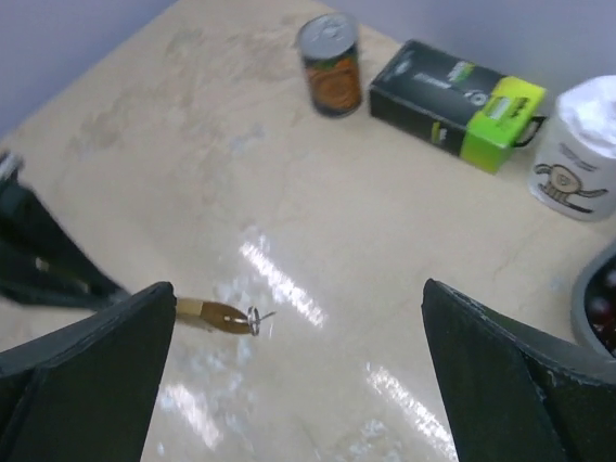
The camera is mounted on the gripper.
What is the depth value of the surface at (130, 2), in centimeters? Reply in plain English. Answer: The range from the camera to the surface at (130, 2) is 74.7 cm.
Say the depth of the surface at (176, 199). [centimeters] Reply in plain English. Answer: From the viewpoint of this photo, the surface at (176, 199) is 58.0 cm away.
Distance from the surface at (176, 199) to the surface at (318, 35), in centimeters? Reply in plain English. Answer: The distance from the surface at (318, 35) to the surface at (176, 199) is 27.9 cm.
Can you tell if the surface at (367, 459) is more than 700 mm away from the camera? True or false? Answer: False
